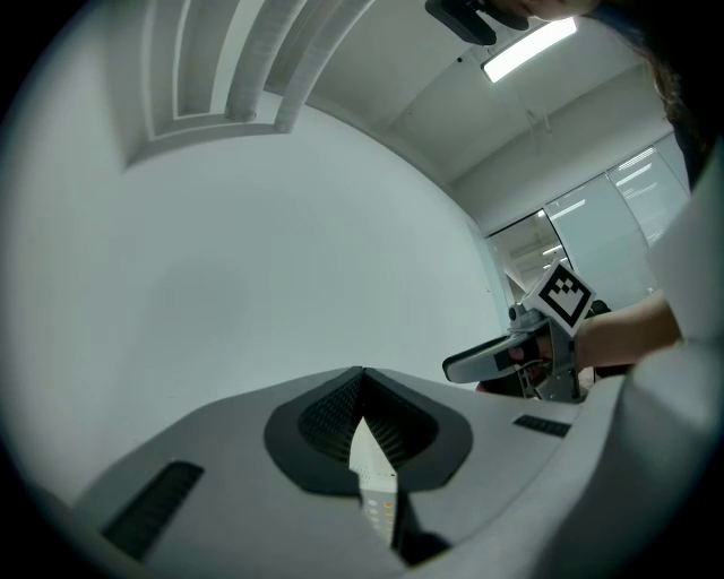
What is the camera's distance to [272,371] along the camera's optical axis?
339mm

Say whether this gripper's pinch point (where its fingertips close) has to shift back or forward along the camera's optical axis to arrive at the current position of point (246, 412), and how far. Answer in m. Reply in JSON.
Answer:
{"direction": "back", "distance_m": 0.063}

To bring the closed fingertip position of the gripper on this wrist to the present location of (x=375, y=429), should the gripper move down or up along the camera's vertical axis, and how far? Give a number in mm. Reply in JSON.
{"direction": "down", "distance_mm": 30}

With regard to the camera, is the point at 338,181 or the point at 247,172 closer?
the point at 247,172

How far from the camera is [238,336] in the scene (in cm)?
32.3

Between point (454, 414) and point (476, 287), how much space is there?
1462mm

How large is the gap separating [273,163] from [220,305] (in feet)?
1.78

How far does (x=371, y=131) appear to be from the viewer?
1.51 meters

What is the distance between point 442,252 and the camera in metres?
1.03

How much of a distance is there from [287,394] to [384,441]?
2.36 inches

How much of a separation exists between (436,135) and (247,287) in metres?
2.86

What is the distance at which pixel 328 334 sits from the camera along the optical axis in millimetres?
446

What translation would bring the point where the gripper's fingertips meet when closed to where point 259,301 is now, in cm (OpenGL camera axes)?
(-25.4, 1.6, -26.4)

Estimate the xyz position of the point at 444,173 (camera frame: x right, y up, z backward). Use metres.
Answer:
(1.409, 1.937, -2.455)

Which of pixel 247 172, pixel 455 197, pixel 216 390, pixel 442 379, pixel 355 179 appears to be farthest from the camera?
pixel 455 197

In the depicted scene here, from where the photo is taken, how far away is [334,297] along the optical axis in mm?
492

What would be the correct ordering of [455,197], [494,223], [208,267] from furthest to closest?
[455,197] > [494,223] > [208,267]

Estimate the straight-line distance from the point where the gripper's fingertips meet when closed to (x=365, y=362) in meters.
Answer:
0.41

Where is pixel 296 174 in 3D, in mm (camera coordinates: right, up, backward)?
(-248, 426, -561)

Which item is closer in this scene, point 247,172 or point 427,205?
point 247,172

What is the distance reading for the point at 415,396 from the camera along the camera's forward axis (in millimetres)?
65

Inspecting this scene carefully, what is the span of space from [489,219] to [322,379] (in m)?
3.16

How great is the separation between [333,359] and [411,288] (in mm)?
440

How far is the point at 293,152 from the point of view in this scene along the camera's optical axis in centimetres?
58.8

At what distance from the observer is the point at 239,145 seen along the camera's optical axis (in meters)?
0.45

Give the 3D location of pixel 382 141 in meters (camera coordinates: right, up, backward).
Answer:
(0.231, 1.590, -1.541)
